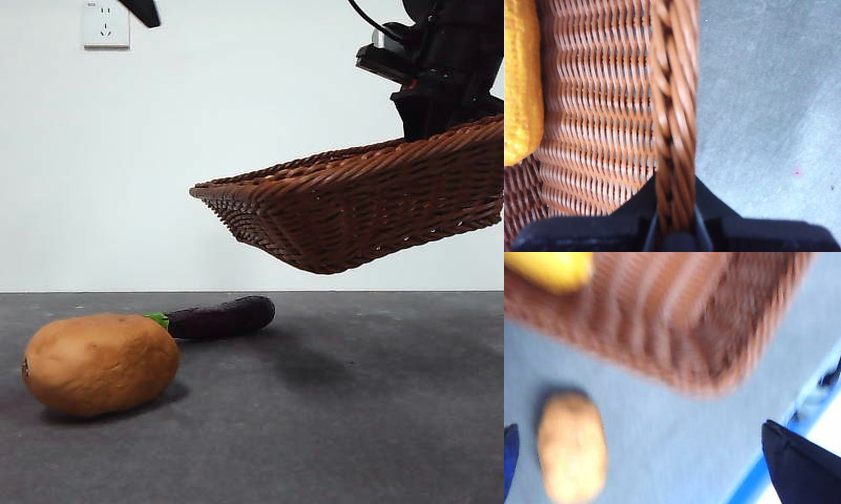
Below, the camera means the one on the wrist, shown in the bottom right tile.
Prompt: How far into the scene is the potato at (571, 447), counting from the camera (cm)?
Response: The potato at (571, 447) sits about 30.9 cm away.

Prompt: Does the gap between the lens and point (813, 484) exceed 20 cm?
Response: Nope

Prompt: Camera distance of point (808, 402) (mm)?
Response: Point (808, 402) sits about 413 mm away.

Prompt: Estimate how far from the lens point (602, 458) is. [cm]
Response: Around 32.5 cm.

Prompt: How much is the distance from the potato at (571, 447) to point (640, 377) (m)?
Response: That's roughly 0.102 m.

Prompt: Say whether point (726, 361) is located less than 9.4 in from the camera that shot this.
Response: Nope

